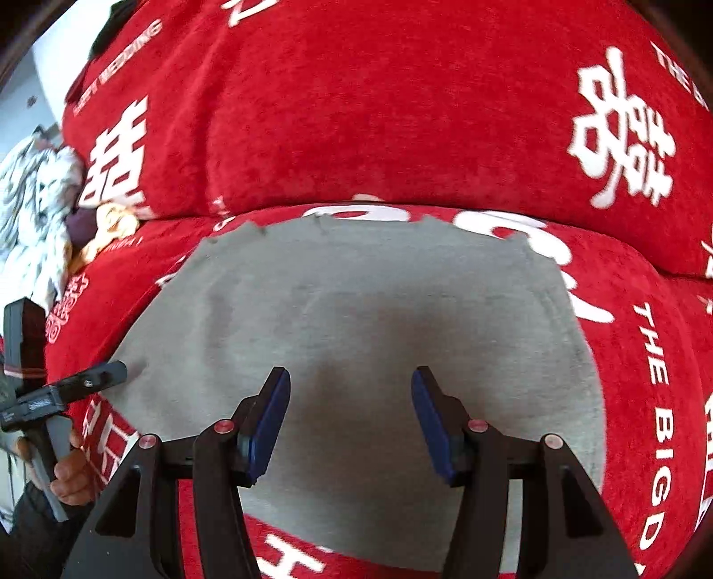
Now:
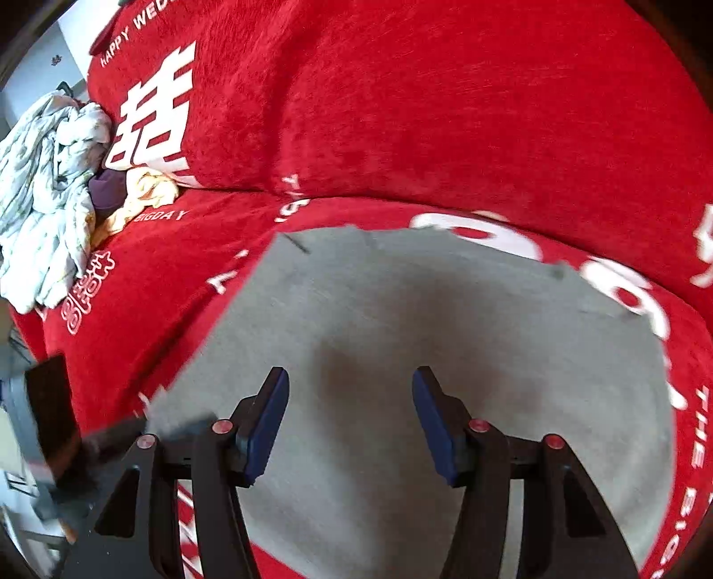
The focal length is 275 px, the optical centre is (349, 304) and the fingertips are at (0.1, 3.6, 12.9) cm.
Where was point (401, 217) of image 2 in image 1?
[297, 212]
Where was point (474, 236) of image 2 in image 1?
[353, 215]
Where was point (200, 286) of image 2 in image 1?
[149, 287]
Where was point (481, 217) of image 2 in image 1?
[362, 202]
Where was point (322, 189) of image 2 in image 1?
[241, 204]
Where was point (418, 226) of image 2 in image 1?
[307, 215]
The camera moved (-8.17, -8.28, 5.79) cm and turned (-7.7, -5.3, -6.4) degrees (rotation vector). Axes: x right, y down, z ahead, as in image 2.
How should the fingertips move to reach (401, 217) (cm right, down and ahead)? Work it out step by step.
In image 1: (297, 212)
Lens distortion: too large to triangulate
Estimated depth ≈ 28.6 cm
Right of the camera ≈ 5.7 cm
Down from the camera ≈ -9.6 cm
From the fingertips = (right, down, depth) − fingertips = (5.7, -9.6, 28.6) − (0.1, 3.6, 12.9) = (5.6, -13.2, 15.7) cm
Would the fingertips close on that exact spot? no
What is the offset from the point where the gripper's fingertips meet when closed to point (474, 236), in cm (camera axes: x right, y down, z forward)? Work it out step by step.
In image 1: (353, 215)
Lens distortion: too large to triangulate
Estimated depth ≈ 25.8 cm
Right of the camera ≈ 12.9 cm
Down from the camera ≈ -7.1 cm
From the fingertips = (right, down, depth) − fingertips = (12.9, -7.1, 25.8) − (0.1, 3.6, 12.9) = (12.8, -10.7, 12.9) cm
Would the fingertips close on that exact spot? no
